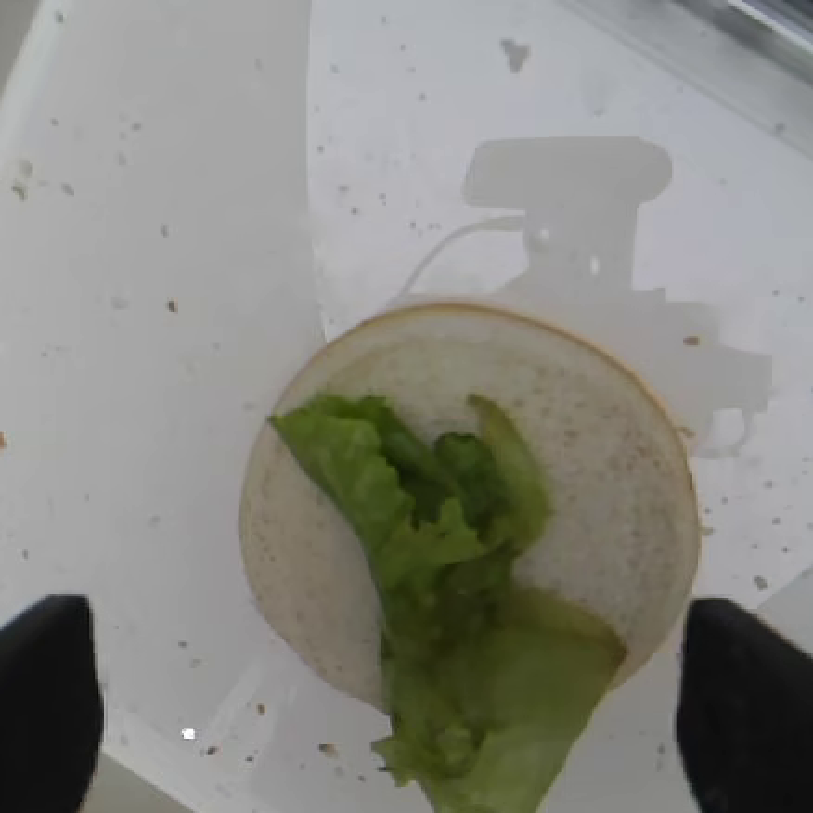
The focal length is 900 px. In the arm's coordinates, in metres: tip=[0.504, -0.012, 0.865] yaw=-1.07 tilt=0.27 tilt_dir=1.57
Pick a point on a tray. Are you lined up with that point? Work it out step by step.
Tray: at (73, 372)
Going straight down, the gripper lands at: (453, 527)
Error right in the picture ≈ -0.096 m
Error up in the picture ≈ 0.018 m
Picture right, in the arm's axes = (cos(yaw), sin(yaw)) = (cos(-1.07), sin(-1.07)) = (0.480, -0.877)
Picture up, in the arm's axes = (-sin(yaw), cos(yaw)) = (0.877, 0.480)
Move = error right * picture right + error up * picture up = -0.096 * (0.480, -0.877) + 0.018 * (0.877, 0.480) = (-0.030, 0.093) m
New position = tip + move = (0.504, -0.012) + (-0.030, 0.093) = (0.474, 0.081) m
Length of the move = sqrt((-0.030)^2 + 0.093^2) = 0.098 m
Lined up (within 0.02 m)? 0.098 >= 0.02, so no
